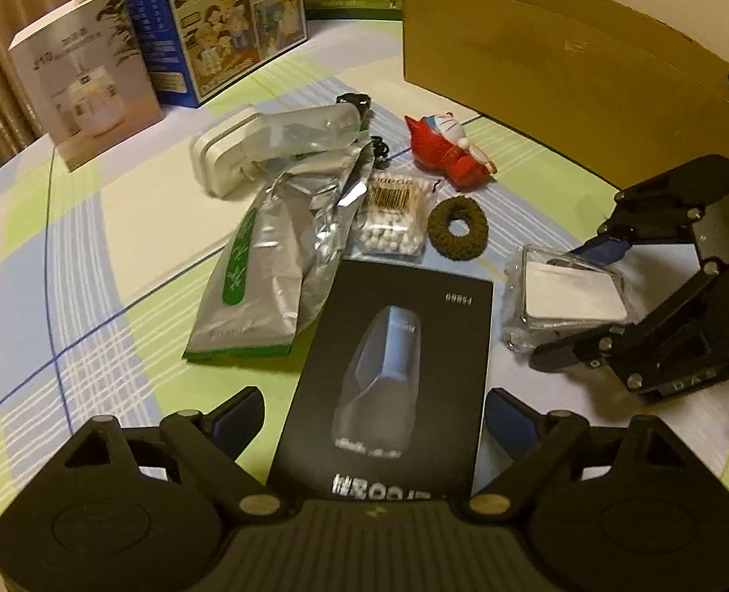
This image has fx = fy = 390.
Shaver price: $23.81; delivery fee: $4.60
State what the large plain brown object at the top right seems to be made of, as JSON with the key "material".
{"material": "cardboard"}
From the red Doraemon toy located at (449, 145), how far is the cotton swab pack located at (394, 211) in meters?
Straight line: 0.075 m.
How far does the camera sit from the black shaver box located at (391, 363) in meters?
Roughly 0.164 m.
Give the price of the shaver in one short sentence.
The shaver costs $23.81.
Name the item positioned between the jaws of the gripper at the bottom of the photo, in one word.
Box
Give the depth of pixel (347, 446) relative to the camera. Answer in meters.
Around 0.144 m.
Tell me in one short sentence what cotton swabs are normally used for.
They are normally used for cleaning small areas or applying things like ointment or makeup.
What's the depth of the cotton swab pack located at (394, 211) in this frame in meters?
0.249 m or so.
